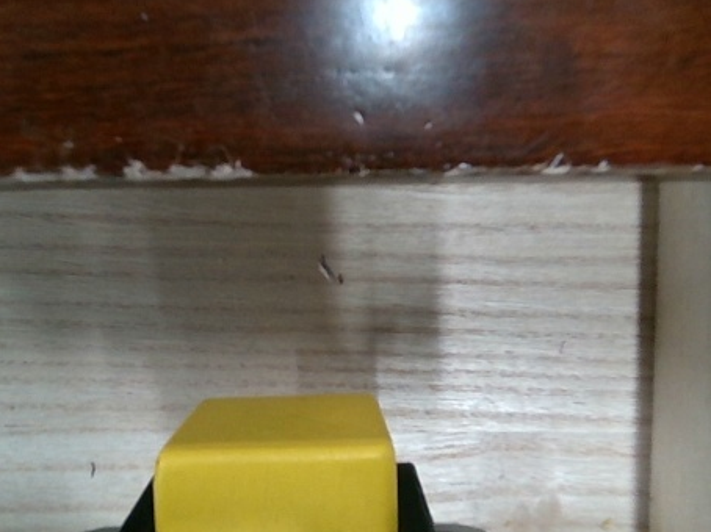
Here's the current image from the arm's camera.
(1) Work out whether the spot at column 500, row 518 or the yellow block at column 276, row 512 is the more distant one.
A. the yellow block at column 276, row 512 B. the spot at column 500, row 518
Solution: B
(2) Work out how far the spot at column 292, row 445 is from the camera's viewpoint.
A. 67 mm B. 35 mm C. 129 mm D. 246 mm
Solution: C
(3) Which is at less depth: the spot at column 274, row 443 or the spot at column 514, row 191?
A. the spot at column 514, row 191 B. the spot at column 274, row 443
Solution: B
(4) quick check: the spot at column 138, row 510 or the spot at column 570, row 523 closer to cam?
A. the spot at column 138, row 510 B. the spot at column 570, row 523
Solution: A
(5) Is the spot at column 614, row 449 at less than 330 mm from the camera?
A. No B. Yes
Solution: B
